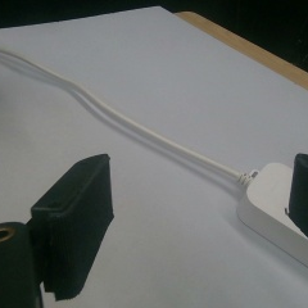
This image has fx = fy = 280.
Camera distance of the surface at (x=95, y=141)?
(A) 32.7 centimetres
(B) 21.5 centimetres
A
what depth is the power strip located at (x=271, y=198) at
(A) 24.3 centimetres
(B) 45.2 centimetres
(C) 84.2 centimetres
A
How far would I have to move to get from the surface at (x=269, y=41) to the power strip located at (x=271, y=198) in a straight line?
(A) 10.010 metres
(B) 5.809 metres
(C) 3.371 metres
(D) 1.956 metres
D
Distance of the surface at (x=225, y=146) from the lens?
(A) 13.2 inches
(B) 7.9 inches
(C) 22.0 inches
A
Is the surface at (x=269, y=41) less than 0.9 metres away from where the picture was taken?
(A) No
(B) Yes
A
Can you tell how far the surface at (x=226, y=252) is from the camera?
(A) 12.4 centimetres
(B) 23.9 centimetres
B
